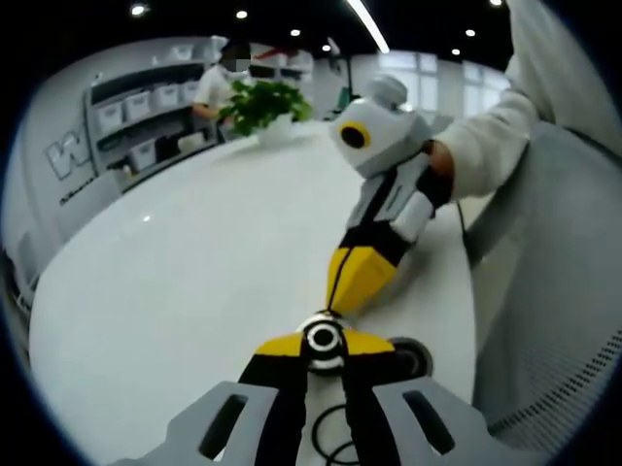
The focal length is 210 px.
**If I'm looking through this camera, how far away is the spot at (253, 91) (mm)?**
The camera is separated from the spot at (253, 91) by 598 mm.

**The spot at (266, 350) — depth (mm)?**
In camera coordinates, the spot at (266, 350) has a depth of 85 mm.

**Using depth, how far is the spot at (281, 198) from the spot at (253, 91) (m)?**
Taking depth into account, the spot at (281, 198) and the spot at (253, 91) are 0.573 m apart.

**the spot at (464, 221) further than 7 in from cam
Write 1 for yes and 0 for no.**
1

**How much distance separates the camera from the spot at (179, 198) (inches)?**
Seen from the camera, the spot at (179, 198) lies at a depth of 16.4 in.

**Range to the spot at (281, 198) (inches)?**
From the viewpoint of this photo, the spot at (281, 198) is 13.4 in away.

